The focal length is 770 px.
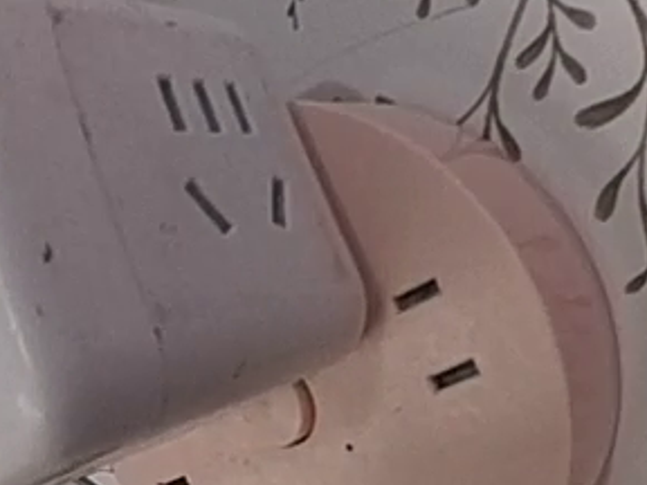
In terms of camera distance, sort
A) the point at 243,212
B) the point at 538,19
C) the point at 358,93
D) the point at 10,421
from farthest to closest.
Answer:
1. the point at 358,93
2. the point at 538,19
3. the point at 243,212
4. the point at 10,421

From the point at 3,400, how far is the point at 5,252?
0.014 metres

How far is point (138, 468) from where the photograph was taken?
14.8 centimetres

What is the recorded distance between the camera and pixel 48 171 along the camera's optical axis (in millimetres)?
74

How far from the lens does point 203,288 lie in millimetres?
83

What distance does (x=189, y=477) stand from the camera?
5.49 inches

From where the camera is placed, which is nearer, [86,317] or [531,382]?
[86,317]

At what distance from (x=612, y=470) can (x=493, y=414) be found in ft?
0.120

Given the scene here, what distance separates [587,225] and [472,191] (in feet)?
0.098

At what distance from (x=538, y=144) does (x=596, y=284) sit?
2.6 cm

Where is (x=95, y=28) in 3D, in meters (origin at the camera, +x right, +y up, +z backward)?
(-0.028, 0.025, -0.088)

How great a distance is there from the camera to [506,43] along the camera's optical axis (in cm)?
12.7

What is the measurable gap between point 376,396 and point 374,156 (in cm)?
3.6

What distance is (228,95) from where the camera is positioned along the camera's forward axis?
0.336 ft

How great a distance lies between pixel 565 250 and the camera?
11.6cm

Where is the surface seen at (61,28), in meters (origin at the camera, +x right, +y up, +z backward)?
(-0.031, 0.024, -0.083)

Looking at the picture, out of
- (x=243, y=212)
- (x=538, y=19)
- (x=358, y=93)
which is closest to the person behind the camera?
(x=243, y=212)

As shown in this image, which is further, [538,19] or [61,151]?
[538,19]

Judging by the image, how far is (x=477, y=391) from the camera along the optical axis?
4.13 inches

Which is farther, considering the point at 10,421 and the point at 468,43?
the point at 468,43

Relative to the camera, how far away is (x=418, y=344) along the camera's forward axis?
109mm

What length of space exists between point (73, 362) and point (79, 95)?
0.099 feet

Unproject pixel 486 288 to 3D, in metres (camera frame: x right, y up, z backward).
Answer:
(0.022, -0.006, -0.103)
